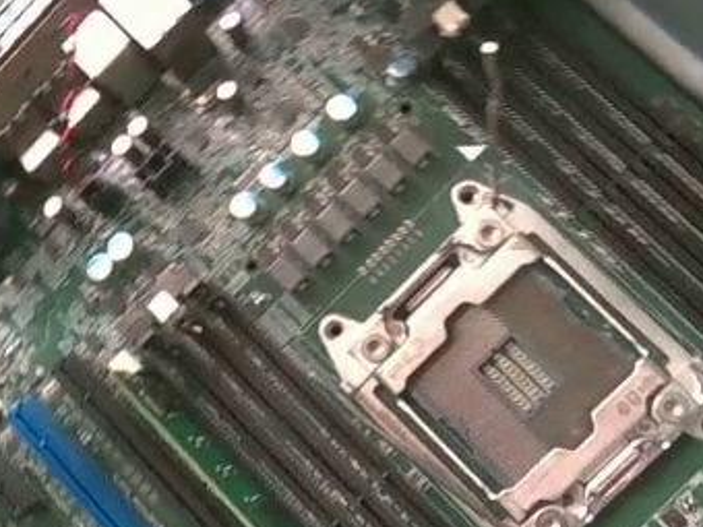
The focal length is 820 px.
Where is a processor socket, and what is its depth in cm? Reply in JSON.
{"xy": [511, 366], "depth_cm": 23.4}
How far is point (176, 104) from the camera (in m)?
0.258
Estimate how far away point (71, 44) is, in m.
0.235
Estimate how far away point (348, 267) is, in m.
0.245
